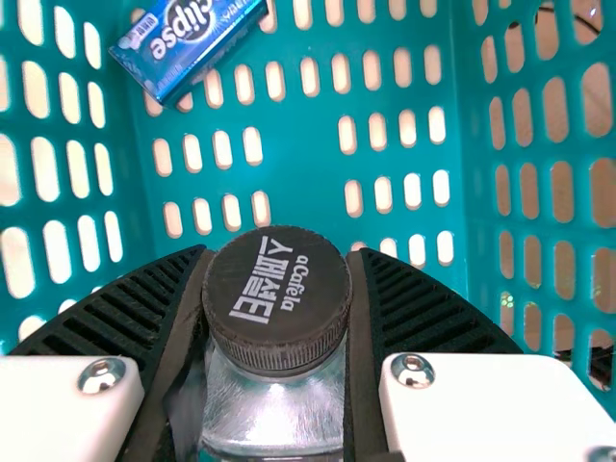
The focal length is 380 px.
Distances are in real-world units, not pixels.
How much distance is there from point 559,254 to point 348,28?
0.16 meters

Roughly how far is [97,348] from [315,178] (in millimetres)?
163

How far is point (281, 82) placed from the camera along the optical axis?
0.704 ft

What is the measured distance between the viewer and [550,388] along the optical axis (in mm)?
62

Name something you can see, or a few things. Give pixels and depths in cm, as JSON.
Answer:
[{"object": "coffee bottle", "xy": [277, 299], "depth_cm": 9.3}]

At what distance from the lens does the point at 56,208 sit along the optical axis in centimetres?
15.4

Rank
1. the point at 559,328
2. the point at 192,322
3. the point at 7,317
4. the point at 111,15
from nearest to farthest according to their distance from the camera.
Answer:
the point at 192,322 → the point at 7,317 → the point at 559,328 → the point at 111,15

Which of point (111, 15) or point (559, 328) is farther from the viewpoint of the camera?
point (111, 15)

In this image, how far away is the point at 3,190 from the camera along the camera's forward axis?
0.436 feet

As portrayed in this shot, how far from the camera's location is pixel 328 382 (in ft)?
0.33

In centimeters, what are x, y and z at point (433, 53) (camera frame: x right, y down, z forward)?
(7.3, -9.9, 21.6)

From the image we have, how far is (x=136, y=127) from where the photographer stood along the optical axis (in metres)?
0.21

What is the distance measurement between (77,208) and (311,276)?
125 millimetres

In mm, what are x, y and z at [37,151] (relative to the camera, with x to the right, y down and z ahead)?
(-108, -29, 148)

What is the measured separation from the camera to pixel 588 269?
0.490 ft

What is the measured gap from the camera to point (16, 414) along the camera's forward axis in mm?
57

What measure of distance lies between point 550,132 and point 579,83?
2.4 centimetres

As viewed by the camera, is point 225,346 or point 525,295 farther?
point 525,295
